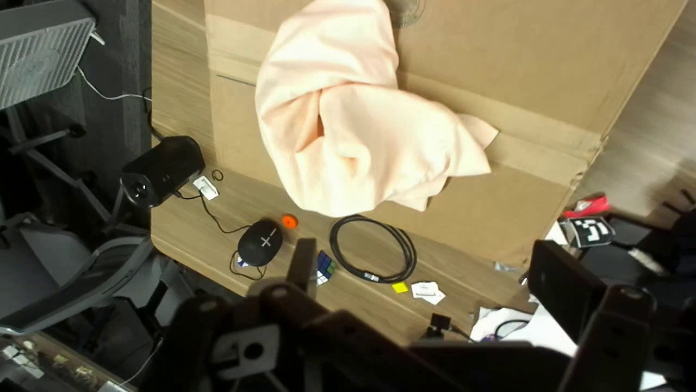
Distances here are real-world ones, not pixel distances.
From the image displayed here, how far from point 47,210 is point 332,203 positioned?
328.9cm

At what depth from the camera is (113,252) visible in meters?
1.92

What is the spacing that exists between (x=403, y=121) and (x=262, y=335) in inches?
13.05

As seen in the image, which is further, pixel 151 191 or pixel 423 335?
pixel 423 335

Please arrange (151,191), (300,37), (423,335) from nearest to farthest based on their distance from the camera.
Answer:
1. (300,37)
2. (151,191)
3. (423,335)

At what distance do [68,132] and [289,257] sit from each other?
1.95 m

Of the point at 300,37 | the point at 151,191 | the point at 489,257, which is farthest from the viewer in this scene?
the point at 151,191

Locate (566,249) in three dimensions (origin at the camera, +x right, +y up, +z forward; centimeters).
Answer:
(42.0, -9.8, 77.2)

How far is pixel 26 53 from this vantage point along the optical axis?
162.9 centimetres

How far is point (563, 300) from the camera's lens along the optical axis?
13.6 cm

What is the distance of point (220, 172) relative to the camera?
3.295 ft

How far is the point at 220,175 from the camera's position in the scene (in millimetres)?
1010

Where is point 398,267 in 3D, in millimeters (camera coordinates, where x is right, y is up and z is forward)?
(120, -169, 973)

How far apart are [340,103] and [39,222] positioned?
2373 millimetres

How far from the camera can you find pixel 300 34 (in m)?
0.40

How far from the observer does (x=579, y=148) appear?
1.345ft

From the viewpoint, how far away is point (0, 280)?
2.08 meters

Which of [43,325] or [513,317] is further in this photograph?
[43,325]

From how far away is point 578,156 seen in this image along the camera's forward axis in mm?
415

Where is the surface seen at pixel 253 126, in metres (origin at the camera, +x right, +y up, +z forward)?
(-0.130, 0.098, 0.541)

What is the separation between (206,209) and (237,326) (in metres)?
1.06

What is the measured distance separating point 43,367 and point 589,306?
3.16 m

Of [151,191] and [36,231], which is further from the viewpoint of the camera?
[36,231]
